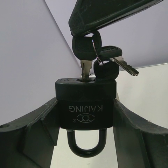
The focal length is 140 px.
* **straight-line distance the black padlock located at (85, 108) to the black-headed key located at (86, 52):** 0.050 m
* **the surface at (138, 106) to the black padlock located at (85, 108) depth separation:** 0.338 m
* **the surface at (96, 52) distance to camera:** 0.122 m
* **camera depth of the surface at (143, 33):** 0.608 m
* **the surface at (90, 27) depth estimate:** 0.110 m
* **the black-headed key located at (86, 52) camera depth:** 0.123 m
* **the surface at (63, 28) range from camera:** 0.766 m
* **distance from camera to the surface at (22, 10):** 0.596 m
